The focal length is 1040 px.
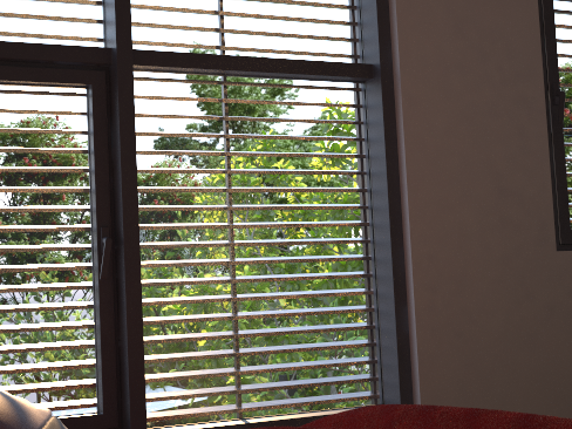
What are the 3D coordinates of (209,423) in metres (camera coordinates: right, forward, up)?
(-0.28, 3.85, -0.77)

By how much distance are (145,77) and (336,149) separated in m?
0.84

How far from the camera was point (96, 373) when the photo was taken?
3706 mm

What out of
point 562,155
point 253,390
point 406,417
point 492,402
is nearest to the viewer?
point 406,417

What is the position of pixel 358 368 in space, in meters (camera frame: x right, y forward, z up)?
(0.29, 4.17, -0.62)

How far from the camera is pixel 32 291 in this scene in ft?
11.9

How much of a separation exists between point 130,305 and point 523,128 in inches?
73.7

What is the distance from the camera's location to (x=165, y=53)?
3869 millimetres

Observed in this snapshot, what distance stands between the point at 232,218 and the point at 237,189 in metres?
0.12

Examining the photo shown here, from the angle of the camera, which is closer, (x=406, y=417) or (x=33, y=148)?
(x=406, y=417)

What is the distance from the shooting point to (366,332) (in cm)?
420

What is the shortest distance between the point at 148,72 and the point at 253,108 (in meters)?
0.45

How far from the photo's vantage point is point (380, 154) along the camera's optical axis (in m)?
4.21

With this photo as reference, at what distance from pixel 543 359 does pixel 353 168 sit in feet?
3.73

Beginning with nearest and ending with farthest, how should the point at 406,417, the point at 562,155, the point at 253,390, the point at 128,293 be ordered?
the point at 406,417 → the point at 128,293 → the point at 253,390 → the point at 562,155

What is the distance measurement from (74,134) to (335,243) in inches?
44.5

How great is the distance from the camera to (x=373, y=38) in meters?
4.25

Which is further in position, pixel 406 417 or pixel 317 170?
pixel 317 170

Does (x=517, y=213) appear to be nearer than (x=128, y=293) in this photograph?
No

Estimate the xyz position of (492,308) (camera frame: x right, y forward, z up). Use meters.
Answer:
(0.85, 4.27, -0.39)

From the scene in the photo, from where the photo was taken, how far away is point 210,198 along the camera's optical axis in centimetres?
396

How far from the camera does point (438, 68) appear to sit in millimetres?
4267

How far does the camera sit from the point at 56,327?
3.66 metres
